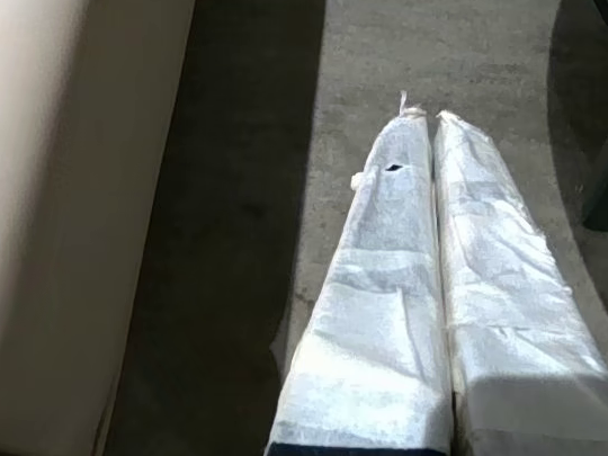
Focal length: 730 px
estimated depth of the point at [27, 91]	34cm
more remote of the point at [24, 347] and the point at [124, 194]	the point at [124, 194]
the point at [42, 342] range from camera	36cm
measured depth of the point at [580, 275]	74cm
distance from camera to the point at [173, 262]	76cm
